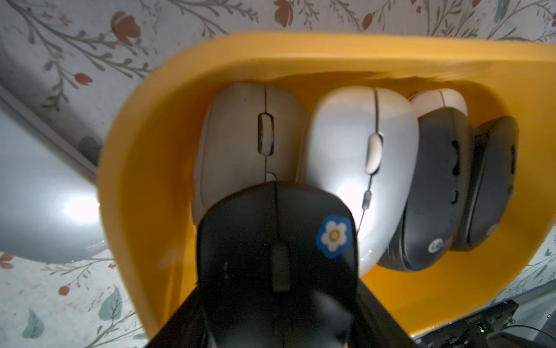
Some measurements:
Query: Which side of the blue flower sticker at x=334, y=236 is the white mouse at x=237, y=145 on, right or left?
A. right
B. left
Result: B
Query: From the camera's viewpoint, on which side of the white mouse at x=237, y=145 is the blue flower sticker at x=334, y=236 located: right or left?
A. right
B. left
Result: A
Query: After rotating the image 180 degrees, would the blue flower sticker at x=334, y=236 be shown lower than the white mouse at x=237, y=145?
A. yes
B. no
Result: B
